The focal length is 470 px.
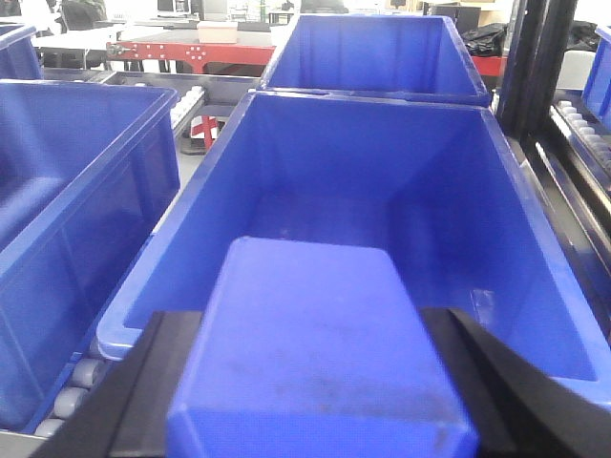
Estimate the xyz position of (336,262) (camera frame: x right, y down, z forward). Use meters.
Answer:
(0.007, 0.010, 0.099)

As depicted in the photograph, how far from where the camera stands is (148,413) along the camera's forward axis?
2.89 inches

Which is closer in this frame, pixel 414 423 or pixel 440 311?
pixel 414 423

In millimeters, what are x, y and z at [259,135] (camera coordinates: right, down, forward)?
(-71, -119, 723)

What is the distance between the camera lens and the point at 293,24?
1.02 m

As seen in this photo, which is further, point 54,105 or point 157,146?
point 54,105

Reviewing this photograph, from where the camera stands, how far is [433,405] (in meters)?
0.06

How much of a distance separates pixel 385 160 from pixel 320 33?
471 millimetres

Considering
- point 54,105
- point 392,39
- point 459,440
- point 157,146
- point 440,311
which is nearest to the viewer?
point 459,440

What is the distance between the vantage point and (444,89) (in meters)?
0.95

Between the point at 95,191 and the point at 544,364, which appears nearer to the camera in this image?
the point at 544,364

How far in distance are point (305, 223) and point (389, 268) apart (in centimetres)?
62.1

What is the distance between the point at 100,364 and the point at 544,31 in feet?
3.08

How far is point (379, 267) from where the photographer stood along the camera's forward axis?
0.10 metres

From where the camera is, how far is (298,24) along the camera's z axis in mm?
1035

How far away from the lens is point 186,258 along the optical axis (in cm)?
45.6

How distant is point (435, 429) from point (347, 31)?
43.21 inches

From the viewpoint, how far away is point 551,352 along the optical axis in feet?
1.25

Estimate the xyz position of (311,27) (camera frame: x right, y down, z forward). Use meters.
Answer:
(0.014, -0.416, 1.060)

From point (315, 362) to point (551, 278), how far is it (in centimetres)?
37.9

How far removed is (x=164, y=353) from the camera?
0.09 metres

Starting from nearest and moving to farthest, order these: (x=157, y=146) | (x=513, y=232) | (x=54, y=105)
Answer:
(x=513, y=232), (x=157, y=146), (x=54, y=105)

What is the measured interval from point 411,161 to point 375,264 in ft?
2.14
